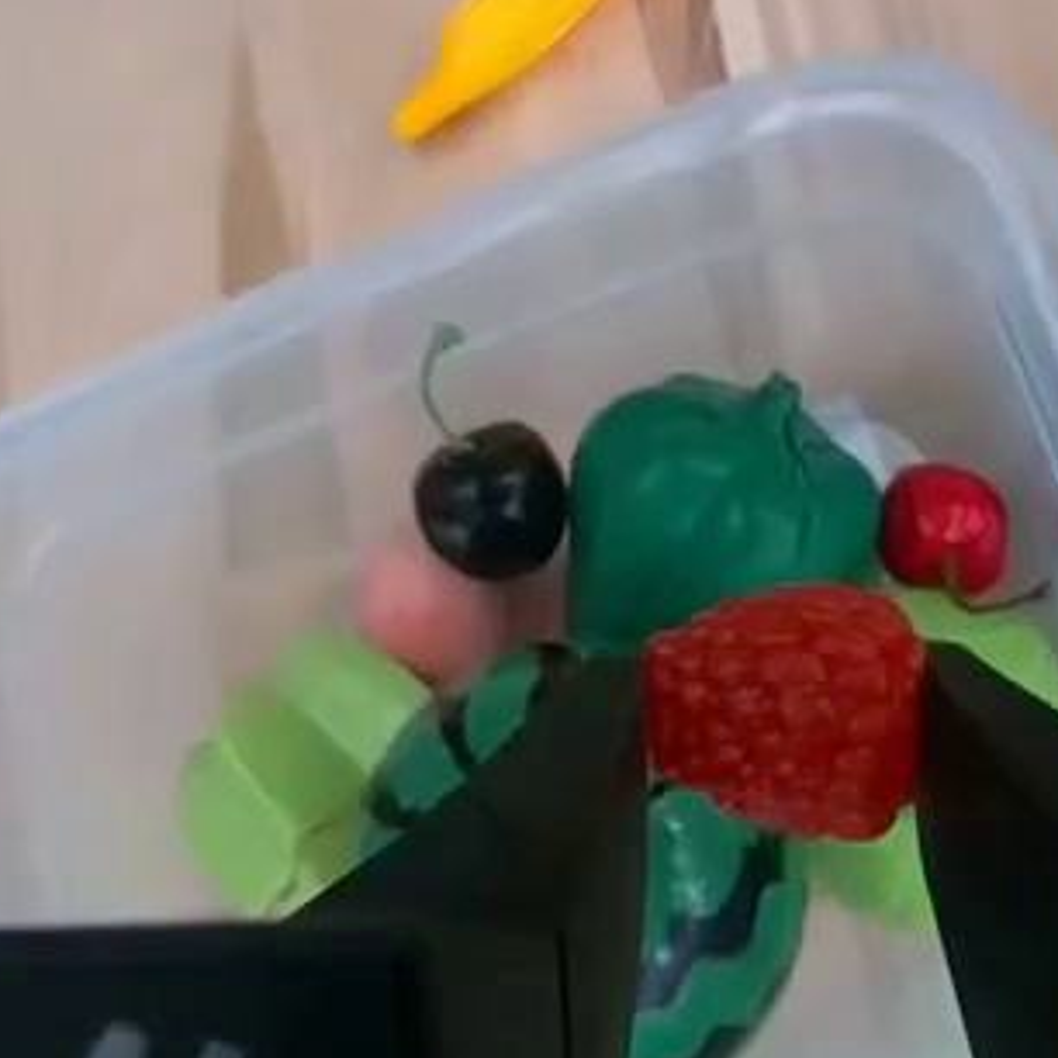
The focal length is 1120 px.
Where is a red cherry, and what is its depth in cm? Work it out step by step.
Location: (945, 527)
Endpoints: (883, 532), (1007, 532)
Size in the image = 1007 − 883 = 124 px
Physical size ≈ 1.7 cm
Depth = focal length × physical size ÷ size in the image = 1120 × 1.7 ÷ 124 = 15.4 cm
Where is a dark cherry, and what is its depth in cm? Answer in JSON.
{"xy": [492, 503], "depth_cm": 16.4}
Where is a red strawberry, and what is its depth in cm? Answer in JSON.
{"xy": [790, 703], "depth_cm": 9.7}
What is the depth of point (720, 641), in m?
0.101
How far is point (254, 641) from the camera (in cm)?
23.0
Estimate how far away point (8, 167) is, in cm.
26.0
